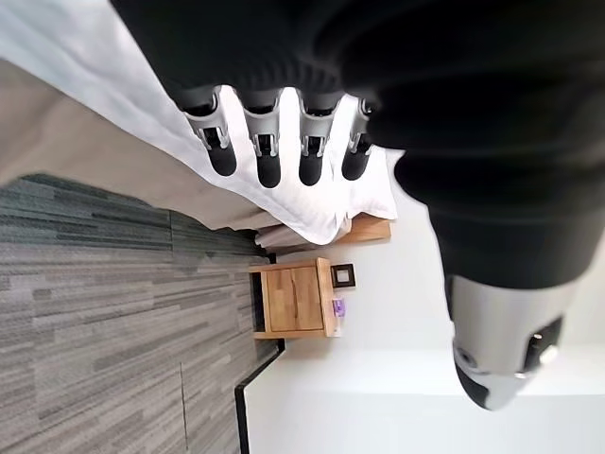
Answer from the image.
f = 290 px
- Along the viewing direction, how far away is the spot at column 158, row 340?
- about 0.935 meters
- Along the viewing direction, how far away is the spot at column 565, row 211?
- about 0.064 meters
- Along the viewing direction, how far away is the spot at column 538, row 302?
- about 0.085 meters
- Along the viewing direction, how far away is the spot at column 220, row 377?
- about 1.223 meters
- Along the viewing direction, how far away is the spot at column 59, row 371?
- about 0.654 meters
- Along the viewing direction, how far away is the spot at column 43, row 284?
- about 0.650 meters
